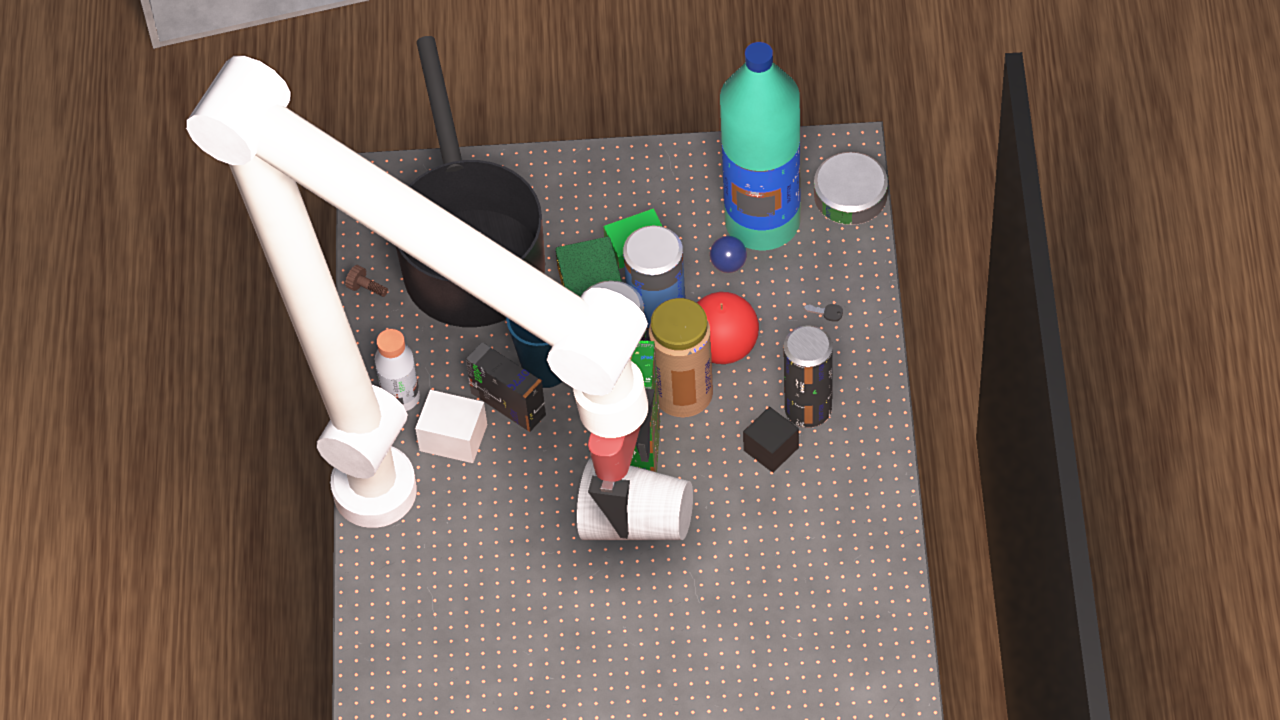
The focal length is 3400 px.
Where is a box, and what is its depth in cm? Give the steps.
Pixel: (506, 386)
Edge pixels: (466, 360), (545, 412)
Apparent span = sqrt((545 - 466)^2 + (412 - 360)^2) = 95 px
Physical span: about 10.6 cm
Distance from the camera = focal length * physical span / apparent span = 3400 * 10.6 / 95 = 379.4 cm
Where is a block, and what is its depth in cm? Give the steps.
Pixel: (451, 426)
Edge pixels: (419, 418), (483, 433)
Apparent span = sqrt((483 - 419)^2 + (433 - 418)^2) = 66 px
Physical span: about 7.3 cm
Distance from the camera = focal length * physical span / apparent span = 3400 * 7.3 / 66 = 376.1 cm
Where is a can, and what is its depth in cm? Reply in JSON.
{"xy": [808, 376], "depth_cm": 369.3}
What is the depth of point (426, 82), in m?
3.94
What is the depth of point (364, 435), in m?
3.62
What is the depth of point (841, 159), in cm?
394.2
